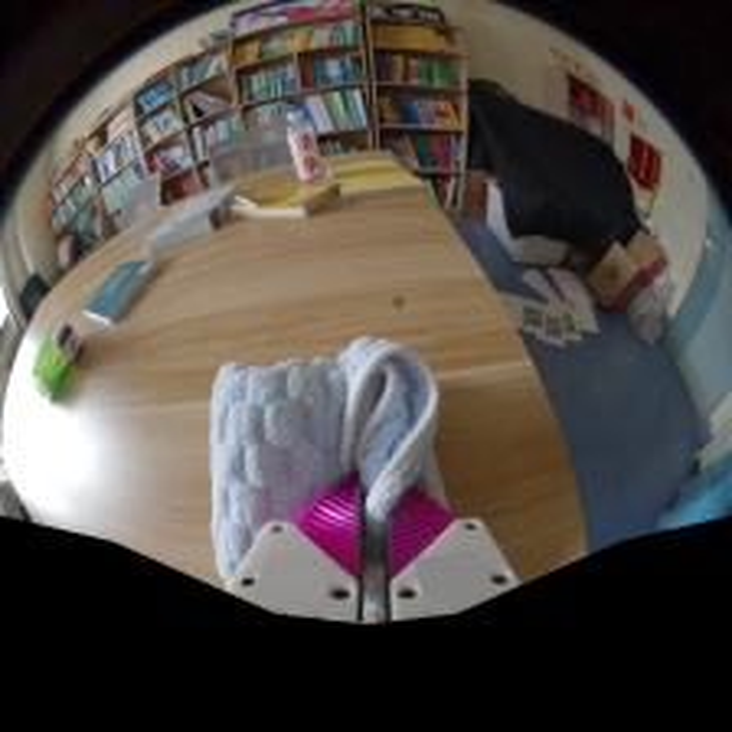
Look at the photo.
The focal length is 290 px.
(1) closer to camera: point [393, 485] or point [292, 341]?
Solution: Point [393, 485]
(2) Camera-wise, point [348, 214] or point [504, 462], which is closer?
Solution: Point [504, 462]
(3) Estimate the distance between the camera and point [171, 491]. Answer in millimeters.
Solution: About 211 mm
(4) What's the distance to point [504, 266] from the camera position? Answer in millimeters.
Solution: About 1487 mm
(5) I'd like the distance from the camera to point [364, 217]. Answer in millimeters.
Solution: About 465 mm
